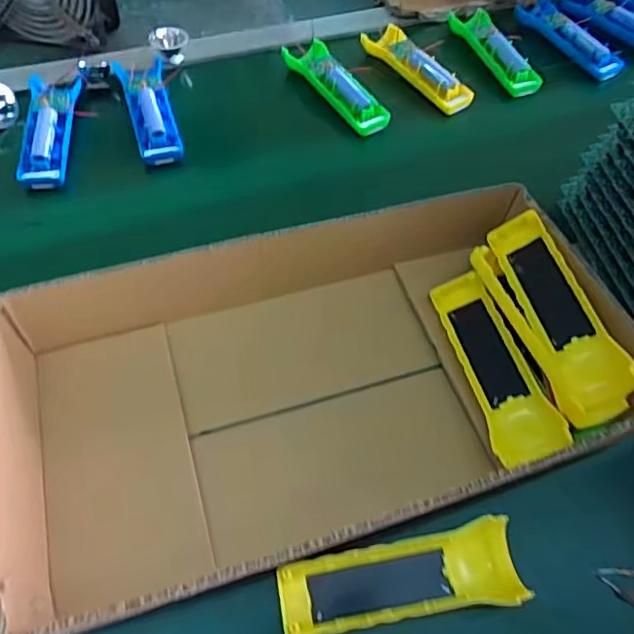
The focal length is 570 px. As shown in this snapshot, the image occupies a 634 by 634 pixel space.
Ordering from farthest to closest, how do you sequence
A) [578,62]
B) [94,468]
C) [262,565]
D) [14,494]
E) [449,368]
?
[578,62]
[449,368]
[94,468]
[14,494]
[262,565]

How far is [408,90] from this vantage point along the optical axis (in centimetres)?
67.7

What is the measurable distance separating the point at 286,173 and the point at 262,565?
0.483 metres

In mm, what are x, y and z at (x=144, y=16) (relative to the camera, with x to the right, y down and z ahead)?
(-218, -380, 728)

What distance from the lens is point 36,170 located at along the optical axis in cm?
55.8

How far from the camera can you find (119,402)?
434 mm

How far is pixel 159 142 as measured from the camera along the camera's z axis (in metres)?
0.590

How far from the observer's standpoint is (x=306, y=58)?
0.670m

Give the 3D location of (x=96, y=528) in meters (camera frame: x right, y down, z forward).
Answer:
(-0.150, 0.144, 0.392)

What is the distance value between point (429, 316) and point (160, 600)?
0.951 feet

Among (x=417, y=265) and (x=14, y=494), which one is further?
(x=417, y=265)

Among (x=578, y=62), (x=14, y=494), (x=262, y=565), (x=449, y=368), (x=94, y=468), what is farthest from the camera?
(x=578, y=62)

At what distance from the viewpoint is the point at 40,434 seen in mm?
409

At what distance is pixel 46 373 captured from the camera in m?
0.437

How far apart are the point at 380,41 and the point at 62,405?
549 millimetres

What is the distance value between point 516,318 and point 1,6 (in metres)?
0.657

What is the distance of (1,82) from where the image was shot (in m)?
0.615

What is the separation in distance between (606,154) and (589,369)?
197 millimetres

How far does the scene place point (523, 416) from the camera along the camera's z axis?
0.412m

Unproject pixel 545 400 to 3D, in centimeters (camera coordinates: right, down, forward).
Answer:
(16.1, 5.9, 40.6)

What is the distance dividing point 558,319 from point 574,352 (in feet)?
0.093

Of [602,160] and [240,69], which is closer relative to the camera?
[602,160]

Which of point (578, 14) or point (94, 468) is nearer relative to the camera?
point (94, 468)
